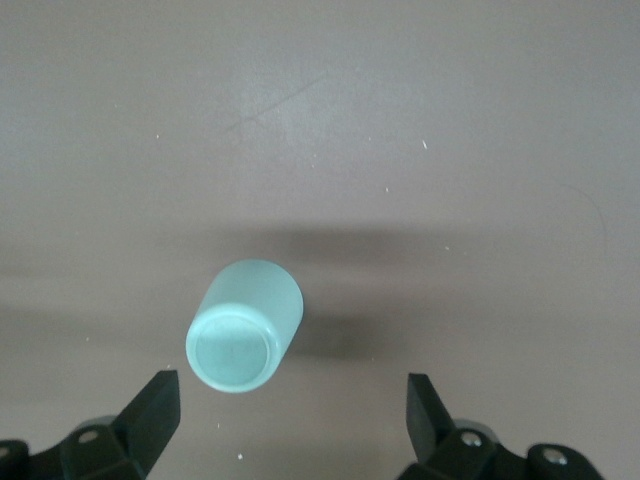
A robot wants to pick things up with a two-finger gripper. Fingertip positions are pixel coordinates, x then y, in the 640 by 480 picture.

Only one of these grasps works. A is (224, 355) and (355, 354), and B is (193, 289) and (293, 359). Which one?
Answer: B

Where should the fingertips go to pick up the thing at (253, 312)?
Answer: [[189, 292], [300, 351]]

